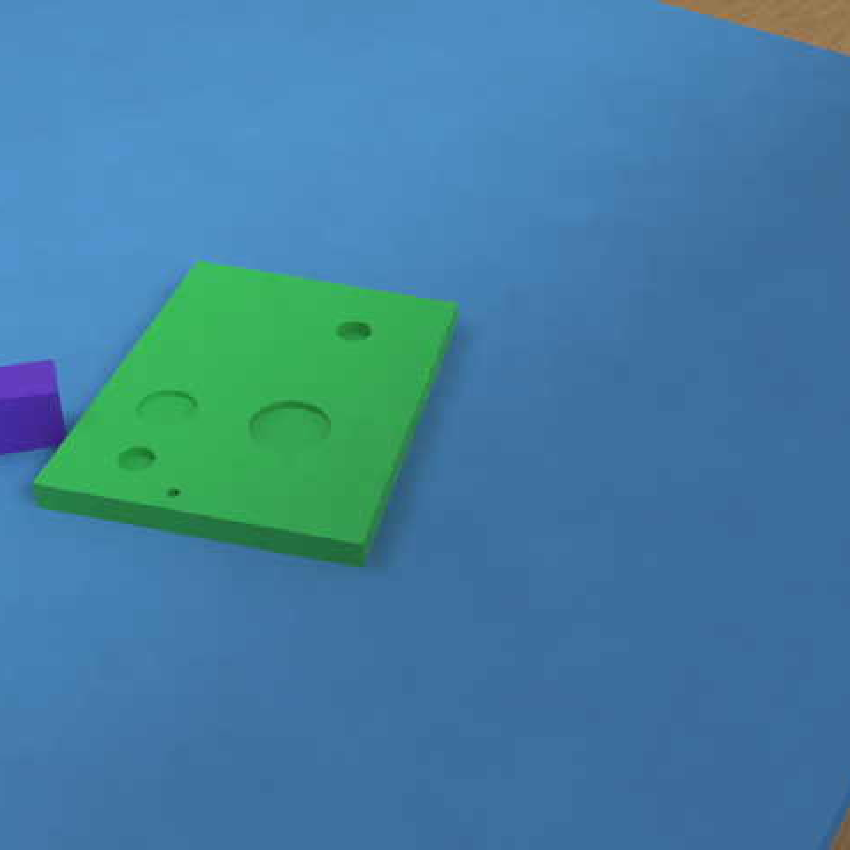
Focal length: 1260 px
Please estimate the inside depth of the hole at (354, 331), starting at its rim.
0.3 inches
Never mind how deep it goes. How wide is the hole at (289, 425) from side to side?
1.6 inches
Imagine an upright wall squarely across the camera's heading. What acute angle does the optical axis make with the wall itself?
52°
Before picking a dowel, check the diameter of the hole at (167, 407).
1.2 inches
